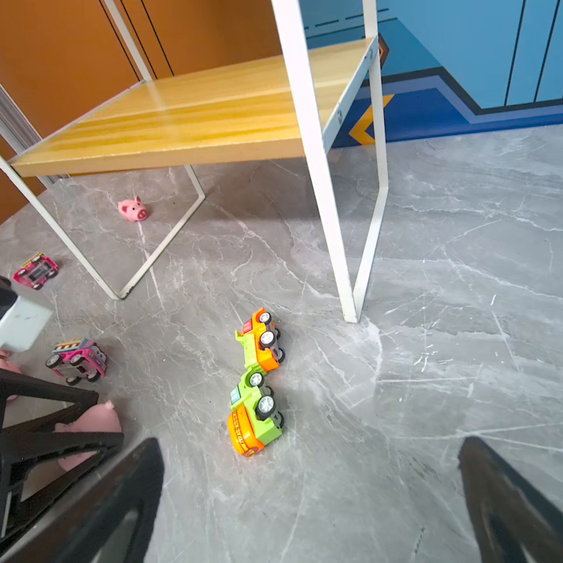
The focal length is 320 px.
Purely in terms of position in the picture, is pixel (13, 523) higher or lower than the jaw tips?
lower
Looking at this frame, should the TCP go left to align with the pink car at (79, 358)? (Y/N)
Y
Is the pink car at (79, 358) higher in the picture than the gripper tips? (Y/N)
Y
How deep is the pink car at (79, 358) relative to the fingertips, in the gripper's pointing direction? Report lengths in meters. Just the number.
0.164
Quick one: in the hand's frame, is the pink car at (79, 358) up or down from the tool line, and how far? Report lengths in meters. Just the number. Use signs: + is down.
0.108
